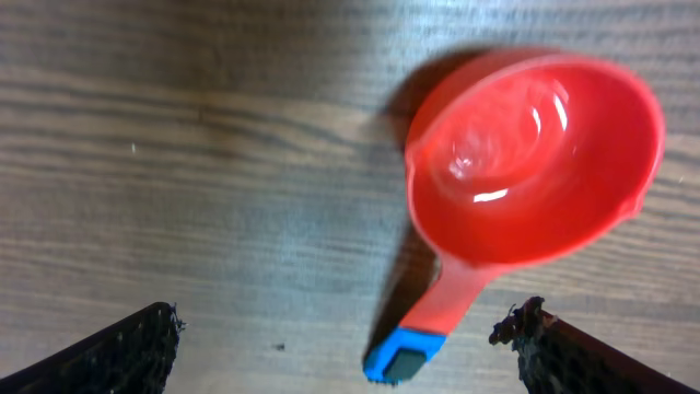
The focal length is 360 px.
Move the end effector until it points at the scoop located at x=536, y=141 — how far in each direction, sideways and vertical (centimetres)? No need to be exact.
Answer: 6 centimetres to the right; 4 centimetres up
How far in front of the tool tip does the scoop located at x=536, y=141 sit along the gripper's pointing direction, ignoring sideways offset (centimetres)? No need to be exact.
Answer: about 4 centimetres
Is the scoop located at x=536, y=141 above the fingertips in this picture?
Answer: yes
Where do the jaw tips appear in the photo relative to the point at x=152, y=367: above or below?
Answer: above
